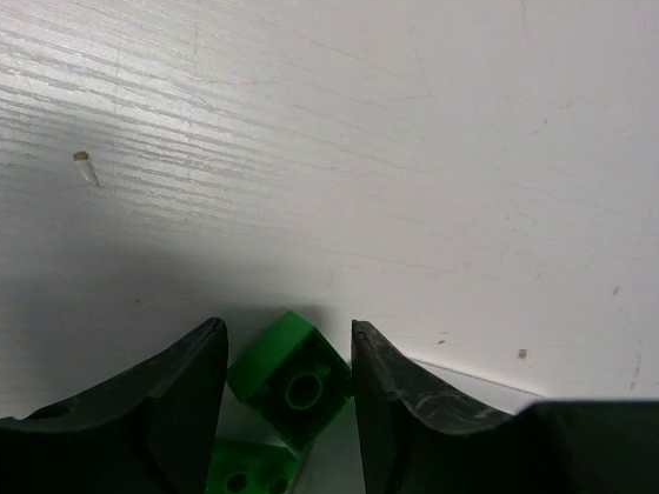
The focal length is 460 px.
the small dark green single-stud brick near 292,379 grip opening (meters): 0.035
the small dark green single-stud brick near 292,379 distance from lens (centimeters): 14.0
